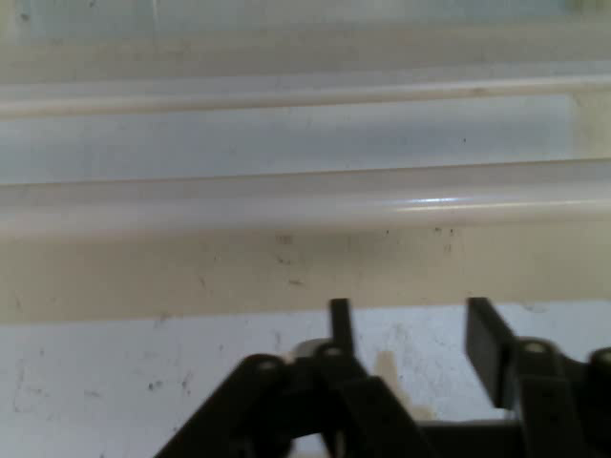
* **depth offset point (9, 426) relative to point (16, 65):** -2.2 inches
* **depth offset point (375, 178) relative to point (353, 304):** -4.0 inches
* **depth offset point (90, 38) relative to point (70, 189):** 5.7 inches
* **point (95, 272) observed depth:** 11.9 inches
